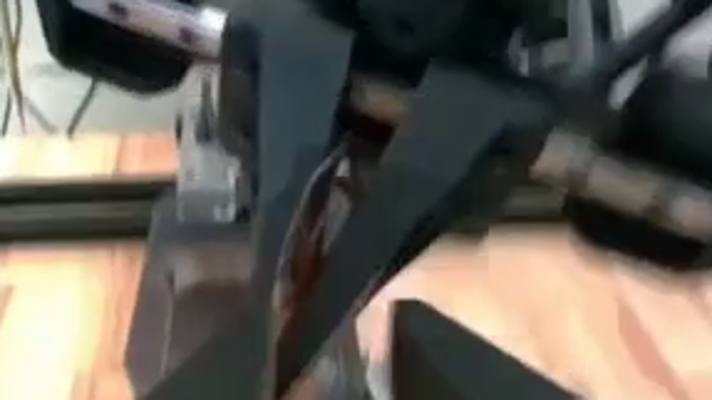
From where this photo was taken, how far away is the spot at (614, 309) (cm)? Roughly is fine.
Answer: 63 cm.
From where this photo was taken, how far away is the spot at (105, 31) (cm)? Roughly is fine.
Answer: 21 cm.
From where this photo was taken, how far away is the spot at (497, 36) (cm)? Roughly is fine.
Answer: 19 cm.
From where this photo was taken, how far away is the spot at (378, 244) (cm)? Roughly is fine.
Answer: 17 cm.
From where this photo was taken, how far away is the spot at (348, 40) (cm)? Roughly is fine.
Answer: 17 cm.
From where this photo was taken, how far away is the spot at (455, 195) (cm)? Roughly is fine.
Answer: 17 cm.
